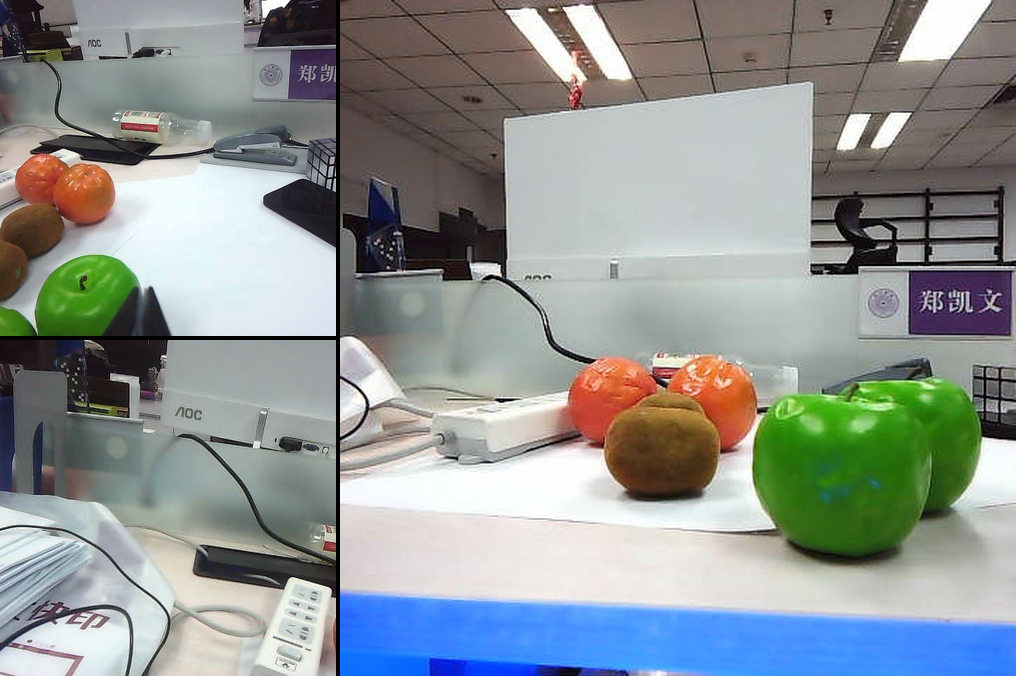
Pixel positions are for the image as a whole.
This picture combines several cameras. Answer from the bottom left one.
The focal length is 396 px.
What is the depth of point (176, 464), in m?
0.647
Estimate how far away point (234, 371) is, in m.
0.771
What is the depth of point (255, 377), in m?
0.762
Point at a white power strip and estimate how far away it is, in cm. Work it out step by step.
Pixel: (291, 644)
Edges: (264, 637), (321, 652)
Span in pixels = √((321 - 264)² + (652 - 637)²) = 59 px
Actual span ≈ 5.5 cm
Distance = focal length · actual span / span in pixels = 396 · 5.5 / 59 = 36.9 cm
